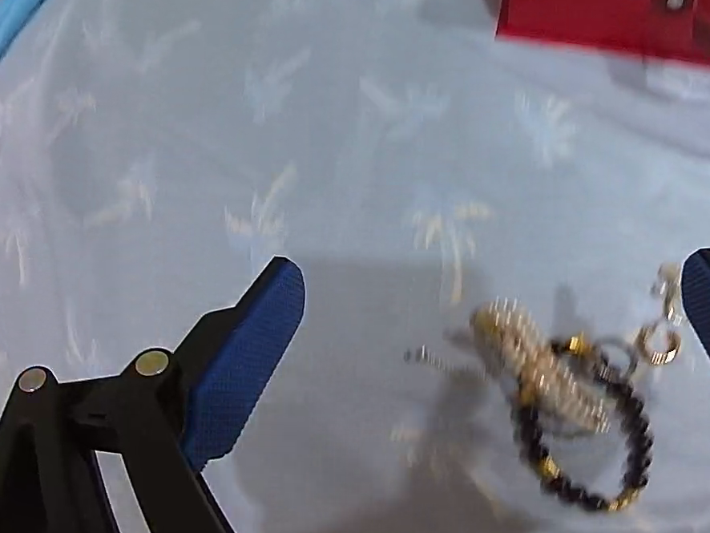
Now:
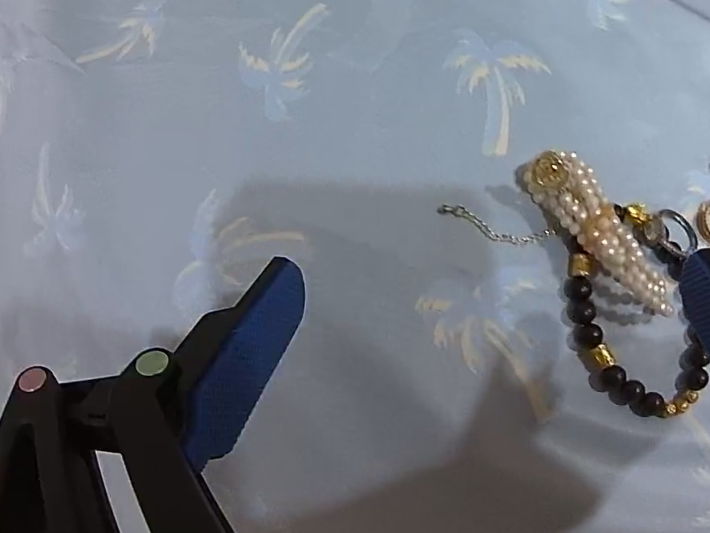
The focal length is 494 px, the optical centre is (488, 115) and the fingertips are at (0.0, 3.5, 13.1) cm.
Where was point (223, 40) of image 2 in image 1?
[209, 203]
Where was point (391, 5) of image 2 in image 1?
[353, 163]
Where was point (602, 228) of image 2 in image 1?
[540, 369]
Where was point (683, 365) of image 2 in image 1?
[625, 469]
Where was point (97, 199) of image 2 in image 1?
[120, 349]
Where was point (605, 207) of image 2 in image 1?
[543, 349]
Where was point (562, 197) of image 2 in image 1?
[504, 346]
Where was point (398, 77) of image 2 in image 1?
[363, 236]
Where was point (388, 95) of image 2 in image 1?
[355, 254]
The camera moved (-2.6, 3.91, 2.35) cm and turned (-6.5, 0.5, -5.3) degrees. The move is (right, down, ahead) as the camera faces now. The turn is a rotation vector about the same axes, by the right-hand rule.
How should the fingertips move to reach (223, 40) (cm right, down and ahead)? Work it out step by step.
In image 1: (209, 203)
Lens distortion: too large to triangulate
Depth ≈ 19.1 cm
Right of the camera ≈ -11.6 cm
Down from the camera ≈ -3.3 cm
Offset = (right, down, depth) - fingertips = (-11.6, -3.3, 19.1) - (0.0, 3.5, 13.1) = (-11.6, -6.8, 6.0) cm
Is that point where the fingertips would close? no
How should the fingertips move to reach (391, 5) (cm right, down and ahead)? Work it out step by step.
In image 1: (353, 163)
Lens distortion: small
Without the rotation = (353, 163) rotated by (6.5, -0.5, 5.3) degrees = (348, 94)
Parallax in y = 94 - 5 = 89 px
Pixels from centre = 94 - 115 = -21 px
Depth = (focal length × move down - pixels from centre × move ahead) / parallax = (494 × 3.91 - (-21) × 2.35) / 89 = (1931.54 - (-49.35)) / 89 = 1980.89 / 89 = 22.3 cm
Right of the camera ≈ -4.5 cm
Down from the camera ≈ -5.1 cm
Offset = (right, down, depth) - fingertips = (-4.5, -5.1, 22.3) - (0.0, 3.5, 13.1) = (-4.5, -8.6, 9.2) cm
Is that point where the fingertips would close? no
